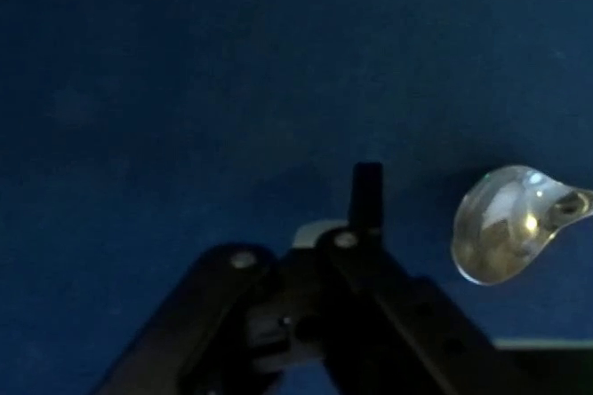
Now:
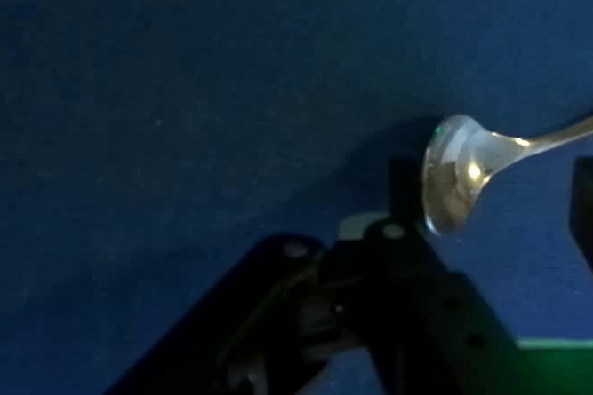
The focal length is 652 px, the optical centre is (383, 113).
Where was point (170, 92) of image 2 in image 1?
[426, 140]
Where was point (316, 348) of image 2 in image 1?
on the gripper
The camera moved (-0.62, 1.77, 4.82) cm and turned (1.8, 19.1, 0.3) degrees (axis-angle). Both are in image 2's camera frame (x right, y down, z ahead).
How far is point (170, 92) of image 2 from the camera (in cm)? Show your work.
Match in image 1: (426, 140)
Lens distortion: small
Corrected for the turn = (426, 140) rotated by (-1.8, -19.1, -0.3) degrees = (204, 162)
Shift in y = 162 − 92 = 70 px
Pixels from centre = 162 − 113 = 49 px
Depth = (focal length × move down − pixels from centre × move ahead) ÷ shift = (652 × 1.77 − 49 × 4.82) ÷ 70 = (1154.04 − 236.18) ÷ 70 = 917.86 ÷ 70 = 13.1 cm
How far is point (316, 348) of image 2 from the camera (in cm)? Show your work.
Match in image 1: it moves with the camera, so can't triangulate
Depth by eye ≈ 11.8 cm
